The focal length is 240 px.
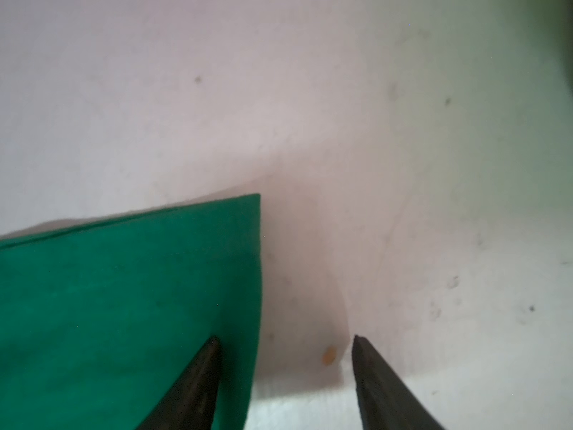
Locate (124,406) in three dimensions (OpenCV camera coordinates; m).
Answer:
(-0.062, 0.069, 0.092)

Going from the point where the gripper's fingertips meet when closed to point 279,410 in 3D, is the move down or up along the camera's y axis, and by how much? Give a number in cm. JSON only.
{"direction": "down", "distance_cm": 2.7}

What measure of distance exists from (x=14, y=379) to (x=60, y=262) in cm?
4.3

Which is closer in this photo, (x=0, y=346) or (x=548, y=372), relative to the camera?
(x=0, y=346)

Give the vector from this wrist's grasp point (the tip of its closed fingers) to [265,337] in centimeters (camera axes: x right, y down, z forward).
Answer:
(-0.7, -0.2, 0.7)

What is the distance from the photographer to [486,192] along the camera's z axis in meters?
0.109

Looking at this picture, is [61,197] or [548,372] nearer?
[61,197]

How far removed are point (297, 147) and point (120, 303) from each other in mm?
90

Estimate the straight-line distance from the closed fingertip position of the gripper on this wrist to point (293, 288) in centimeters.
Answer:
2.2

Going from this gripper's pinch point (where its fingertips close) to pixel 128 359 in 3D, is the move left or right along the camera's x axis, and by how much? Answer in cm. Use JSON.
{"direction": "left", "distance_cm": 5.9}

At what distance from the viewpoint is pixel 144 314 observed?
9.3 cm

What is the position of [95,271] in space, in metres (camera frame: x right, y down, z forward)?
(-0.072, 0.020, 0.091)

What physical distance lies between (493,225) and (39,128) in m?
0.191

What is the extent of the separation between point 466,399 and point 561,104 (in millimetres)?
133

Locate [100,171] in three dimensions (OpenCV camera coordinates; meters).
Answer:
(-0.072, -0.016, 0.093)

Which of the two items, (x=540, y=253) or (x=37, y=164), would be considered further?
(x=540, y=253)

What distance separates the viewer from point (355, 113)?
103 mm

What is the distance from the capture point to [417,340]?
107mm

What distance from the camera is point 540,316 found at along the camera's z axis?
11.2cm

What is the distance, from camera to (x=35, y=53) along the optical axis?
9.0cm

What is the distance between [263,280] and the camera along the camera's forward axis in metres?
0.101

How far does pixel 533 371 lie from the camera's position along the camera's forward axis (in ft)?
0.367

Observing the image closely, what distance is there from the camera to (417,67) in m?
0.105

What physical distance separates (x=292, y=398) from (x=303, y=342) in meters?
0.023

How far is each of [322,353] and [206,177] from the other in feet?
0.277
